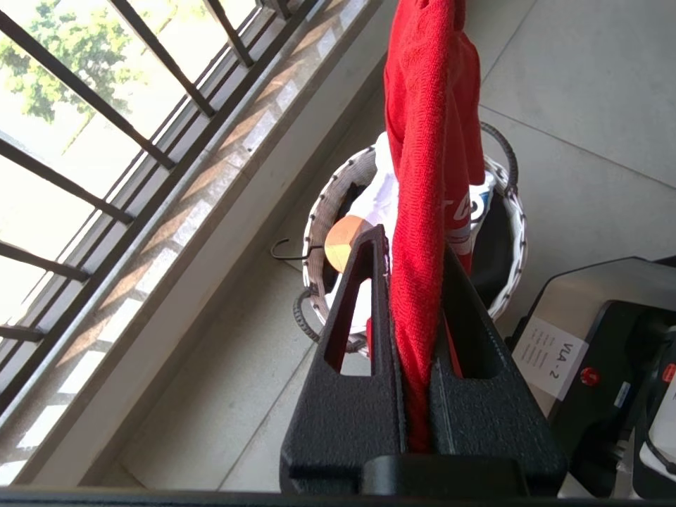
Depth estimate for the laundry basket at column 520, row 233, please. Tell me briefly.
=> I'd say 703 millimeters.
Distance, the laundry basket at column 520, row 233 to the spot at pixel column 536, row 98? Tell me briefly.
=> Looks like 623 millimeters.
Report the depth value at the spot at pixel column 360, row 57. Tell me briefly.
=> It's 1091 millimeters away.
is the camera less than 2200 millimeters away from the spot at pixel column 221, row 341
=> Yes
Tell me if the spot at pixel column 184, row 27 is beyond 500 millimeters from the camera.
=> Yes
distance camera the spot at pixel column 120, row 110
Tell me briefly.
=> That's 809 millimeters.
Is the spot at pixel column 645, row 41 farther from the camera than the spot at pixel column 27, row 322?
=> Yes
Say the depth of the spot at pixel column 536, row 98. Tell me briefly.
=> 1154 millimeters.
